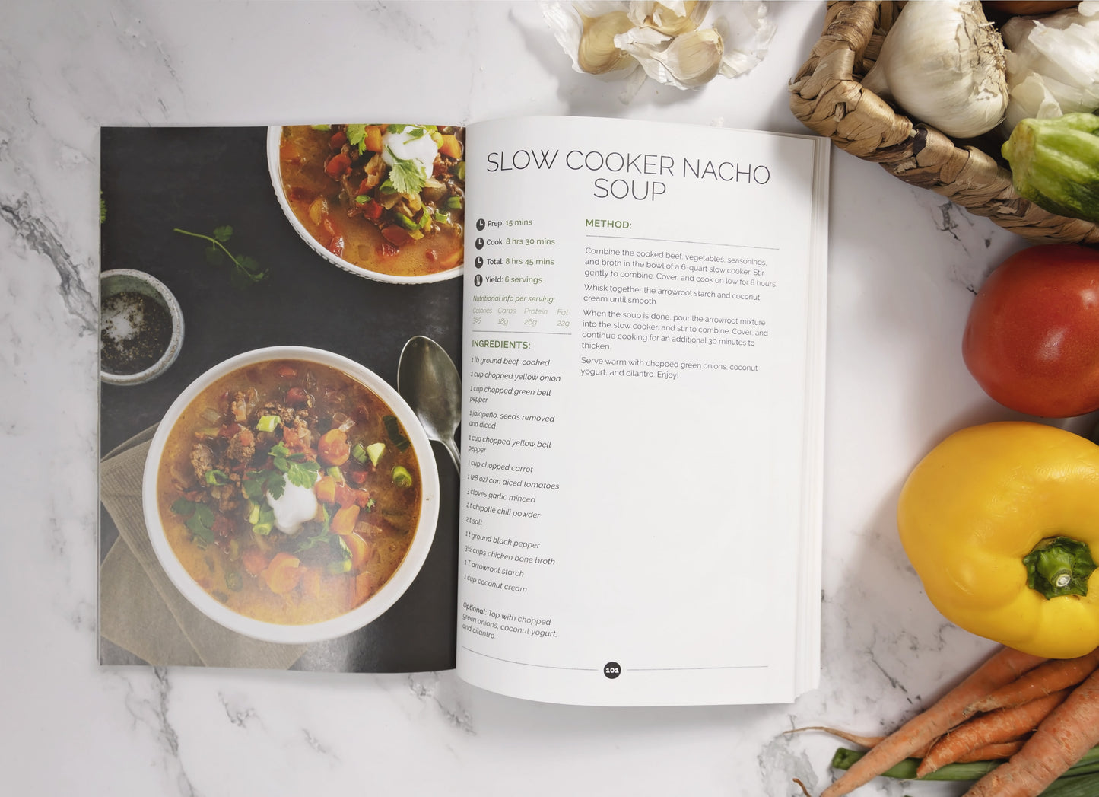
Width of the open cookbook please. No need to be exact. 291 mm
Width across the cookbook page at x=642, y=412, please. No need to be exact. 139 mm
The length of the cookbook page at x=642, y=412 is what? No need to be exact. 229 mm
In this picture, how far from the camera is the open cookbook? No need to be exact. 315 mm
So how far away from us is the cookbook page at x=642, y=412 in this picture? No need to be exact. 306 mm
